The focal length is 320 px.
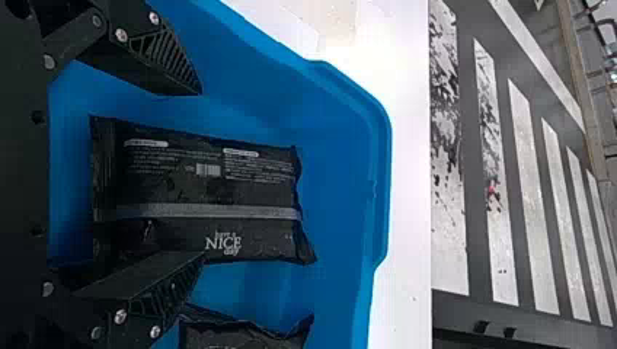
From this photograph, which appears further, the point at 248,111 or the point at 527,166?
the point at 527,166

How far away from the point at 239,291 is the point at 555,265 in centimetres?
372.0

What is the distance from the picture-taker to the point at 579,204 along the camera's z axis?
13.239 ft

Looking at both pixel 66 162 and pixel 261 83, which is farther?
pixel 261 83

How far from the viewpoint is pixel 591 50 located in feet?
18.77

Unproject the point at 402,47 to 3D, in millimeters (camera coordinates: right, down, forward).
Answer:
(126, -177, 442)

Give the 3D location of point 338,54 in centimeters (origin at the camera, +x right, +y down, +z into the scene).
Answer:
(2.8, -13.1, 34.8)

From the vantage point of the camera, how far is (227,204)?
18.1cm

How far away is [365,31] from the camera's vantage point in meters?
0.39

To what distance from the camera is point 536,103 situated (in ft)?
12.34

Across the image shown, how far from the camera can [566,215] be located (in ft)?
11.69

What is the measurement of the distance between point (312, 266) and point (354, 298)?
0.04m

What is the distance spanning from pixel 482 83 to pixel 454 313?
2009 millimetres

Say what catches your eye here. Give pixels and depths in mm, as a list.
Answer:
- flat black package (197,189): 170 mm

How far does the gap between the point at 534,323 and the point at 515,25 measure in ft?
11.48

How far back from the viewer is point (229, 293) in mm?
211

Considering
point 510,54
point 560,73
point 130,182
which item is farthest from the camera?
point 560,73

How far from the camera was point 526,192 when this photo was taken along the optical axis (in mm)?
2883
